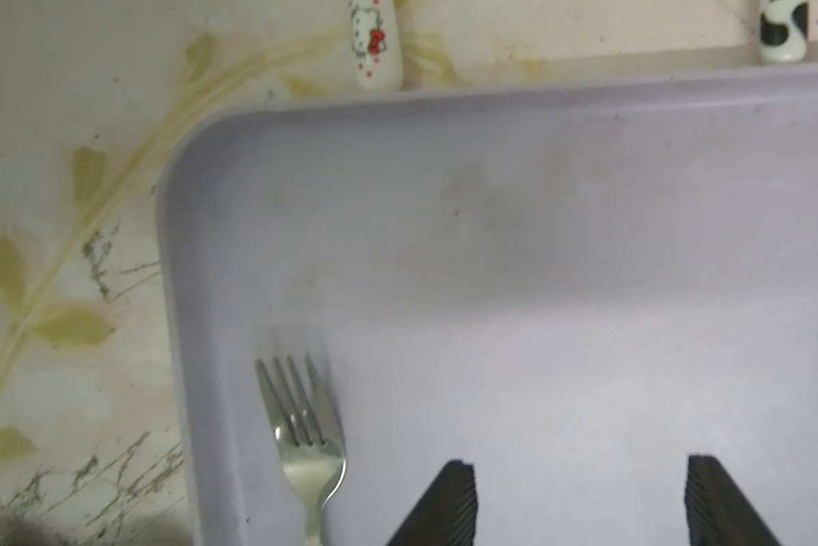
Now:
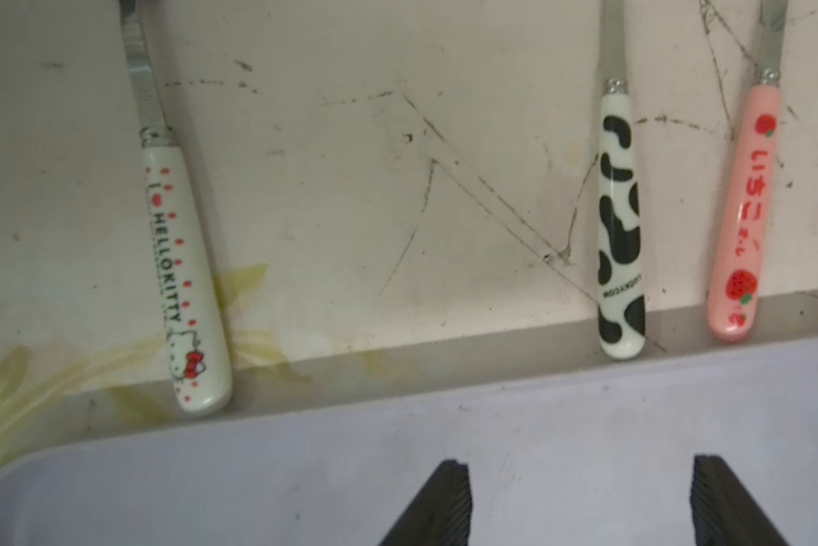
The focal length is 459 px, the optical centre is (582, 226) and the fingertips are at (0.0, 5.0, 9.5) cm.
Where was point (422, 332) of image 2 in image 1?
[581, 47]
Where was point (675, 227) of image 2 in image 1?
out of view
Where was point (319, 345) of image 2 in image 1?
[482, 53]
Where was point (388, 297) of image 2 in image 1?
[550, 9]
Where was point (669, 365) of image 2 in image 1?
out of view
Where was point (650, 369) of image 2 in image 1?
[812, 74]
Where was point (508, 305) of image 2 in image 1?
[665, 24]
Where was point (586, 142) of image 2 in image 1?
out of view
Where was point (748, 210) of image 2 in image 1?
out of view
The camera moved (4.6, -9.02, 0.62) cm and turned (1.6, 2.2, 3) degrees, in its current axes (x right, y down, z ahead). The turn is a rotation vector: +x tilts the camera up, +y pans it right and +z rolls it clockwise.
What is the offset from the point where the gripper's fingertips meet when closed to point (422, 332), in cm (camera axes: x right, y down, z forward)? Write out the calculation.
Same point in image 1: (581, 47)
Lens distortion: small
Corrected for the turn = (581, 47) rotated by (-1.6, -2.2, -3) degrees = (555, 62)
Disparity in y = 62 - 332 = -270 px
Pixels from centre = 62 - 226 = -164 px
Depth = (focal length * move down - pixels from centre * move ahead) / disparity = (459 * (-9.02) - (-164) * 0.62) / (-270) = (-4140.18 - (-101.68)) / (-270) = -4038.5 / (-270) = 15.0 cm
Right of the camera: about -5.2 cm
Down from the camera: about 3.3 cm
From the fingertips = (right, down, depth) - fingertips = (-5.2, 3.3, 15.0) - (0.0, 5.0, 9.5) = (-5.2, -1.7, 5.5) cm
Between the fingers? no
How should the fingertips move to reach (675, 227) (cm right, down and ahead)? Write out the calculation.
Same point in image 1: out of view, so can't triangulate
Estimated depth: about 16.3 cm
Right of the camera = (x - centre x) * depth / focal length = (675 - 582) * 16.3 / 459 = 3.3 cm
Down from the camera = (y - centre y) * depth / focal length = (227 - 226) * 16.3 / 459 = 0.0 cm
From the fingertips = (right, down, depth) - fingertips = (3.3, 0.0, 16.3) - (0.0, 5.0, 9.5) = (3.3, -5.0, 6.8) cm
Between the fingers? no
